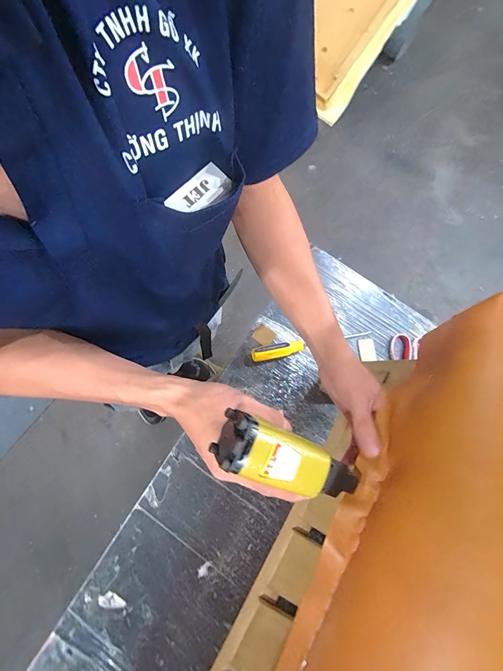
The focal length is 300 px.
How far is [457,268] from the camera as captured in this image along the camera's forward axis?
167.9cm

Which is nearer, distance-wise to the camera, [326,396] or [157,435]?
[326,396]

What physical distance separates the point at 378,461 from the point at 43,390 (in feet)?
1.135

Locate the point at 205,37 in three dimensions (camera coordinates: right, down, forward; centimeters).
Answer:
(-2.5, -16.5, 16.6)

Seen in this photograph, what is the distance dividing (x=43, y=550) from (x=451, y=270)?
2288 millimetres

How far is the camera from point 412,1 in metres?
1.486

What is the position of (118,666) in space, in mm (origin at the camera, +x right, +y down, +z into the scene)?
(-229, 570, 517)

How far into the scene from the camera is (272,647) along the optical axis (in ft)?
1.391

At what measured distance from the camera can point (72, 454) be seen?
125.4 centimetres

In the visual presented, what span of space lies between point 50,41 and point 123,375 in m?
0.243

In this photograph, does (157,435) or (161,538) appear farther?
(157,435)

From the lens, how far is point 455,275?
1673mm

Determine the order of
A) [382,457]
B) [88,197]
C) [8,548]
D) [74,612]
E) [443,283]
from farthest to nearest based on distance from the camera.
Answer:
1. [443,283]
2. [8,548]
3. [74,612]
4. [382,457]
5. [88,197]

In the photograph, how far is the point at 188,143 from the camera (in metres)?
0.202

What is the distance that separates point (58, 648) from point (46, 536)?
81.9 cm

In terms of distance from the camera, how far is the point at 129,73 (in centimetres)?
15.7

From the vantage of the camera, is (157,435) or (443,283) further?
(443,283)

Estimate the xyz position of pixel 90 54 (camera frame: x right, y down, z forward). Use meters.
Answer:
(-0.075, -0.131, 0.140)

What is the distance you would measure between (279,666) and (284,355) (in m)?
0.465

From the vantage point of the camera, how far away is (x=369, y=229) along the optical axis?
164.6 cm

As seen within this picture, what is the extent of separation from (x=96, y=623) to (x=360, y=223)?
181.2cm

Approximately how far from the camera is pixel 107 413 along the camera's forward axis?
51.39 inches

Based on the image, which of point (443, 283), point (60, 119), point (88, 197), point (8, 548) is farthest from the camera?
point (443, 283)
